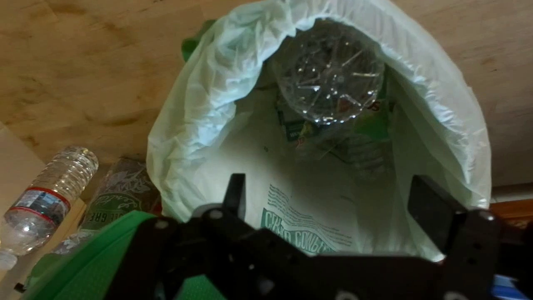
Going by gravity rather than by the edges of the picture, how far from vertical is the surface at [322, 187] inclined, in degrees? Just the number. 25
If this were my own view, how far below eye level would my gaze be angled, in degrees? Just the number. 48
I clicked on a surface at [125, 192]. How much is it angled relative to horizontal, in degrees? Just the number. 88
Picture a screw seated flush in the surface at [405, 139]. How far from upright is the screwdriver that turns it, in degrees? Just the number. 78
